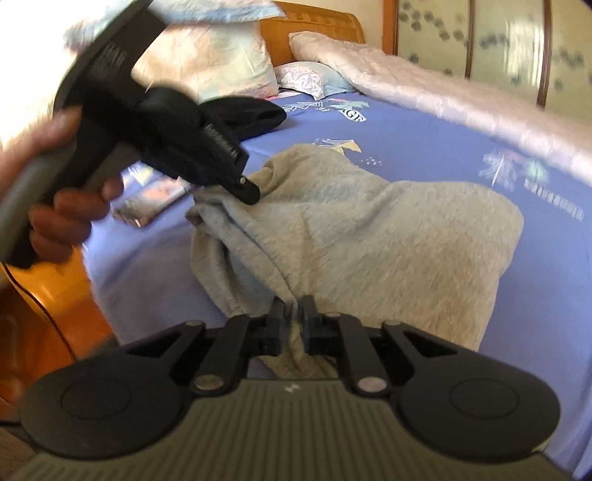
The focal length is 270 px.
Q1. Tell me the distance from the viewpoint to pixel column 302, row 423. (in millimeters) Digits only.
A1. 45

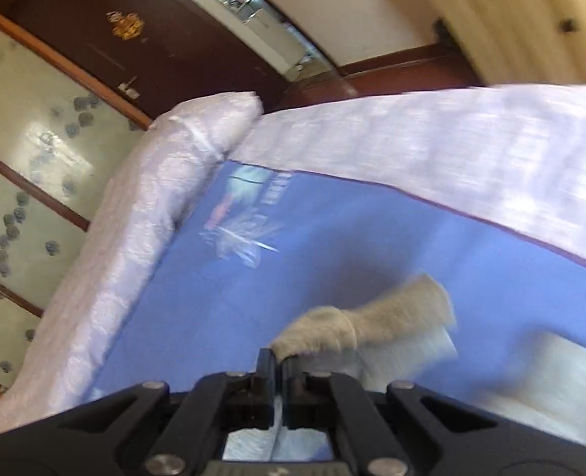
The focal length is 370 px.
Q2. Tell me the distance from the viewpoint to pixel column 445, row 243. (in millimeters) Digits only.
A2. 304

